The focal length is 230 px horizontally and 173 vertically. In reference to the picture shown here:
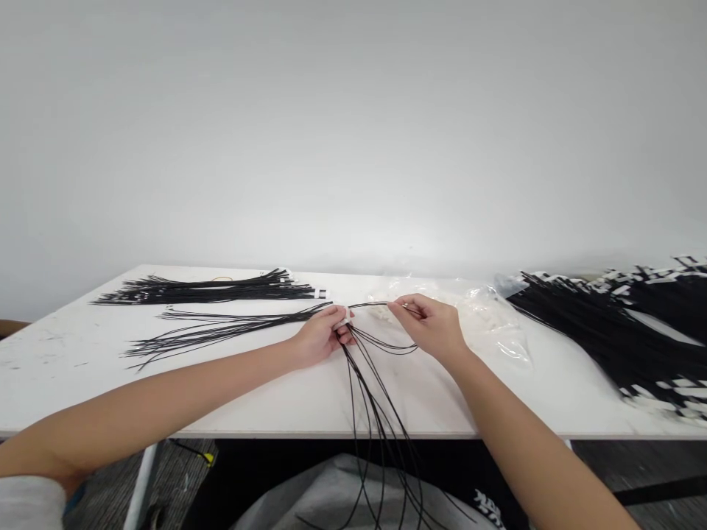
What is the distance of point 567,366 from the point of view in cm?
36.5

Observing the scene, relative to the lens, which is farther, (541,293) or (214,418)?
(541,293)

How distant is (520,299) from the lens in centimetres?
54.1

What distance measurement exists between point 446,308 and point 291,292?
0.988 feet

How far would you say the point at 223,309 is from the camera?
408mm

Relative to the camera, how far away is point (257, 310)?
1.357 ft

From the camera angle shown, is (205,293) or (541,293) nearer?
(205,293)

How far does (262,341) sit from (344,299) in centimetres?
17.8

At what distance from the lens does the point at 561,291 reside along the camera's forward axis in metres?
0.548

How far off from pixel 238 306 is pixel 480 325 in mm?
441

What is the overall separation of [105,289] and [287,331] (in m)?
0.397

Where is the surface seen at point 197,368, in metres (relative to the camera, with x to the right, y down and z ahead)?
(-0.174, 0.153, 0.248)

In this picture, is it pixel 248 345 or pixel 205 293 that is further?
pixel 205 293

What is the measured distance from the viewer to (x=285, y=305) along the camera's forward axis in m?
0.434

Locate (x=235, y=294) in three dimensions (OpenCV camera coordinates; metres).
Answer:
(-0.238, 0.078, 0.451)

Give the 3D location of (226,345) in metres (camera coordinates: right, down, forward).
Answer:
(-0.191, 0.159, 0.335)

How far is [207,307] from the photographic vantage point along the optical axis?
0.411m

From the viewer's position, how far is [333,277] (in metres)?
0.550

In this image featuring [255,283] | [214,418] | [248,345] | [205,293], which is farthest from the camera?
[255,283]

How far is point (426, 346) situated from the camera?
11.69 inches

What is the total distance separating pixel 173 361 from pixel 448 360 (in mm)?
359

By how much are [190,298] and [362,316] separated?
13.21 inches

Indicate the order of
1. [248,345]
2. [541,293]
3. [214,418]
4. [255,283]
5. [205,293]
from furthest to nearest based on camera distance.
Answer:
[541,293], [255,283], [205,293], [248,345], [214,418]
